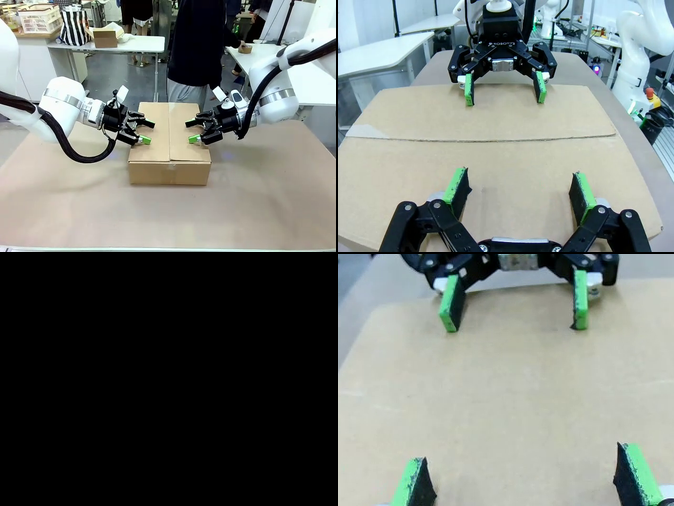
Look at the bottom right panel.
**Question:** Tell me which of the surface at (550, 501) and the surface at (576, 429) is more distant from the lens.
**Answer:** the surface at (576, 429)

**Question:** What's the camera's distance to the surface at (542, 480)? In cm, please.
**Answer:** 14.3 centimetres

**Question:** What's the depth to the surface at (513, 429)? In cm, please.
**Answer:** 16.5 centimetres

